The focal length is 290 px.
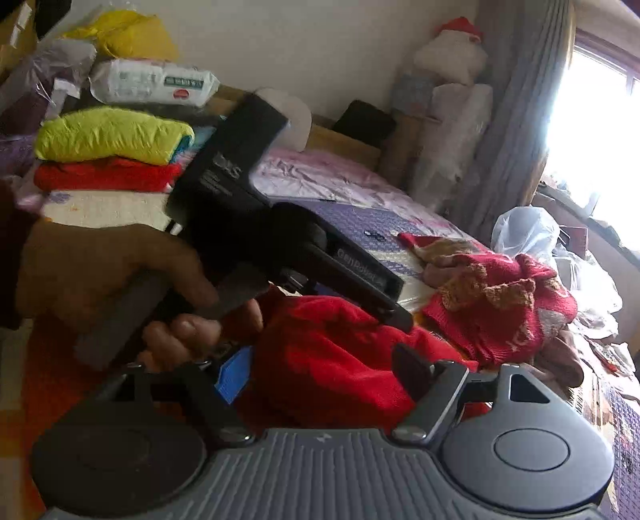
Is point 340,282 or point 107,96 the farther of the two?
point 107,96

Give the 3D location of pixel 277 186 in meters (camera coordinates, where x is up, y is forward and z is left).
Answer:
(0.237, 0.757, 0.119)

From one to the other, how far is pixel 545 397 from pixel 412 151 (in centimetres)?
190.5

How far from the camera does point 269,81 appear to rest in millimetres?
1302

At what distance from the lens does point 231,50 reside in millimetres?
1091

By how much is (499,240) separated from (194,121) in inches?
49.15

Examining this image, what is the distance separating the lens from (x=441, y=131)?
5.072 ft

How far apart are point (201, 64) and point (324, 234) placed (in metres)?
1.449

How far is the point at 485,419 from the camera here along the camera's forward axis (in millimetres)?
57

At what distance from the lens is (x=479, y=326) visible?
410 millimetres

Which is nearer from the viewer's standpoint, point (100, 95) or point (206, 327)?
point (206, 327)

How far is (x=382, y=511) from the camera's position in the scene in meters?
0.036

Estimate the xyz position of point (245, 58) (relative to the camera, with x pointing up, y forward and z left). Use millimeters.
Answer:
(1081, 1157, 388)

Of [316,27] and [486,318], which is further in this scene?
[316,27]

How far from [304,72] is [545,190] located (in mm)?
1743

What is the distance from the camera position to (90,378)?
0.506 ft

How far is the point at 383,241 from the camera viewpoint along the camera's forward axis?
634mm

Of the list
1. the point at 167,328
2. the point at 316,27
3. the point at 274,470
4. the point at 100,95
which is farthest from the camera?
the point at 316,27

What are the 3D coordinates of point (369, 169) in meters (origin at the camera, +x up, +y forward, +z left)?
(0.690, 1.837, -0.303)

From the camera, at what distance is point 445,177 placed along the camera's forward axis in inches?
61.84

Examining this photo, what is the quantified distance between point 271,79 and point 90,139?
126.0cm

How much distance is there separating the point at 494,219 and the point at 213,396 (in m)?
1.834

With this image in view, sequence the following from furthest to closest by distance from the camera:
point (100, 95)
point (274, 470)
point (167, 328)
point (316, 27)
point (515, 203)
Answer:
point (515, 203)
point (316, 27)
point (100, 95)
point (167, 328)
point (274, 470)
